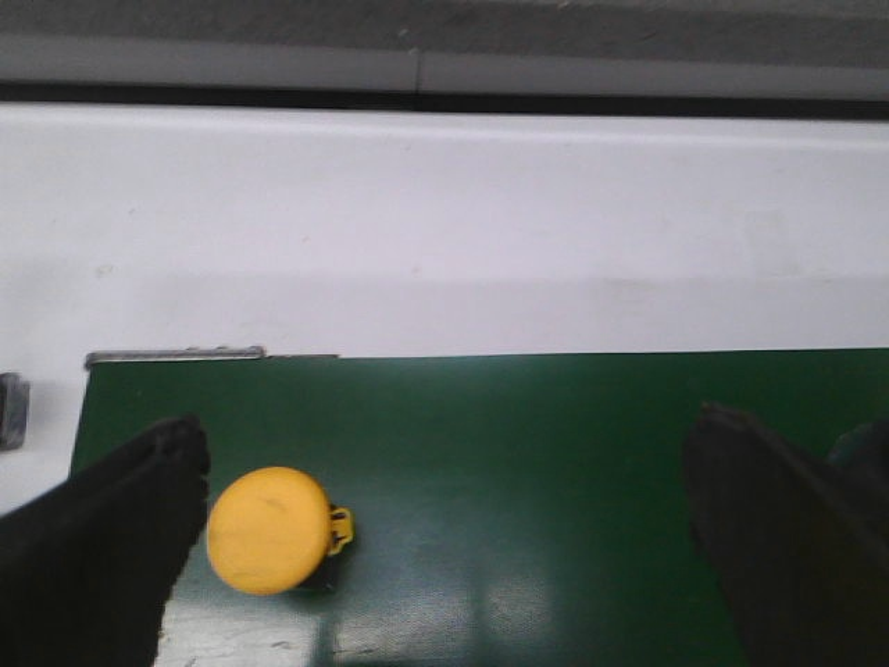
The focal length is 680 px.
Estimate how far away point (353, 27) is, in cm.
38.5
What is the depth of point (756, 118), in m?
0.474
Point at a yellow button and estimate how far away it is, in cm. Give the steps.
Pixel: (270, 520)
Edge pixels: (269, 467), (269, 594)
Apparent size = 594 − 467 = 127 px
True size ≈ 3.9 cm
Depth = focal length × true size ÷ apparent size = 680 × 3.9 ÷ 127 = 20.9 cm
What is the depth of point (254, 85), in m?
0.440
